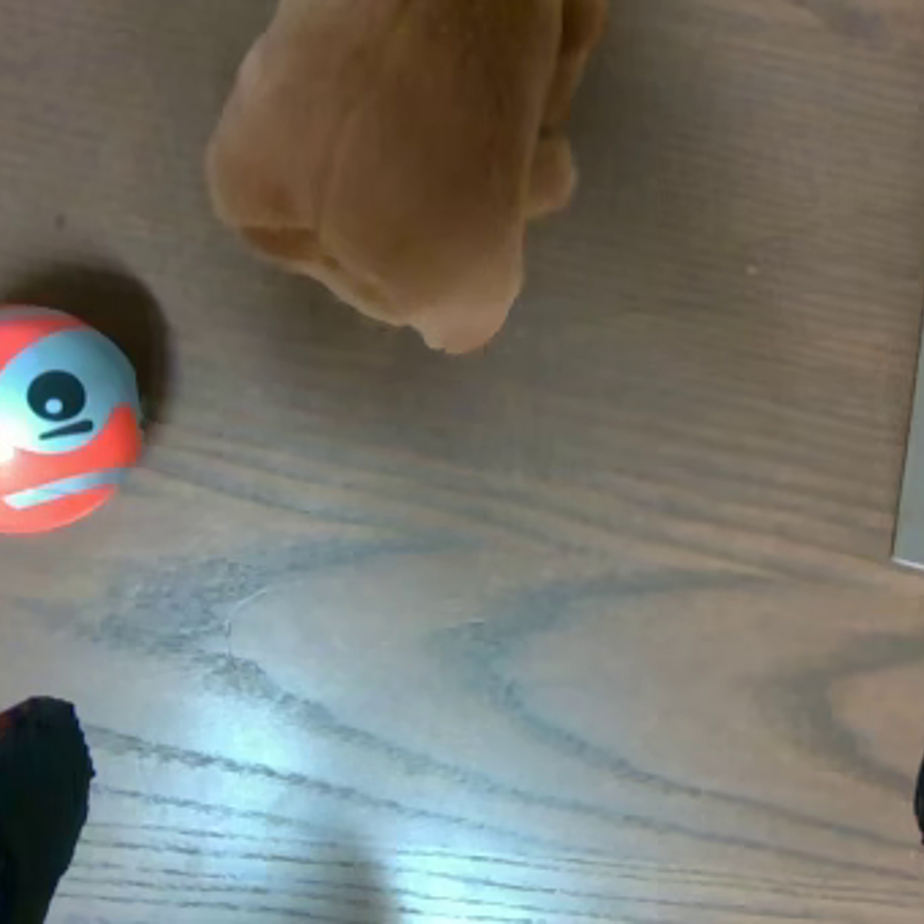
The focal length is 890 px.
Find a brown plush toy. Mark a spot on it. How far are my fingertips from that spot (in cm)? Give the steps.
Where the fingertips would meet: at (485, 748), depth: about 9.5 cm
Brown plush toy: at (389, 158), depth: about 20.0 cm
Ahead = object depth - fingertip depth = 20.0 - 9.5 = 10.5 cm
Right of the fingertips: about -2.3 cm
Down from the fingertips: about -9.7 cm
Distance = sqrt(ahead^2 + right^2 + down^2) = sqrt(10.5^2 + (-2.3)^2 + (-9.7)^2) = 14.5 cm
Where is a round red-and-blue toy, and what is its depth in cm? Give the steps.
Position in the image: (14, 392)
Edge pixels: (16, 308), (16, 531)
Span in pixels = 531 - 308 = 223 px
True span: about 5.6 cm
Depth = focal length * true span / span in pixels = 890 * 5.6 / 223 = 22.3 cm
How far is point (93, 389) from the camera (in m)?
0.22
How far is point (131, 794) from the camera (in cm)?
26.7
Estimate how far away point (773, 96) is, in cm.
28.9
